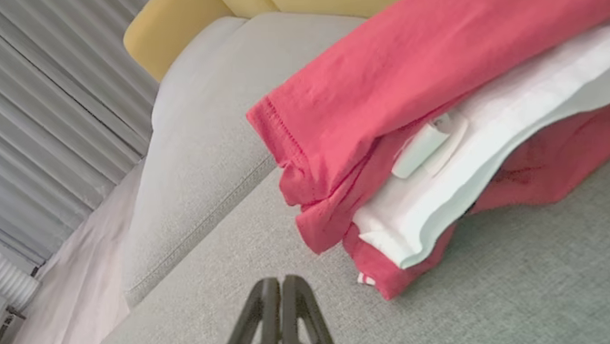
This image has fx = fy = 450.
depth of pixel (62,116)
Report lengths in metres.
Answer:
About 3.459 metres
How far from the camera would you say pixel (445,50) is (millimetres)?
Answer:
About 203 millimetres
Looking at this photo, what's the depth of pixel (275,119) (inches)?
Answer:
About 10.6 inches
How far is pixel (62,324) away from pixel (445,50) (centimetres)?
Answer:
About 233.3 centimetres
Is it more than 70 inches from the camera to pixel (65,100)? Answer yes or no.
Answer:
Yes
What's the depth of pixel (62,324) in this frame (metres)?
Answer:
About 2.016 metres
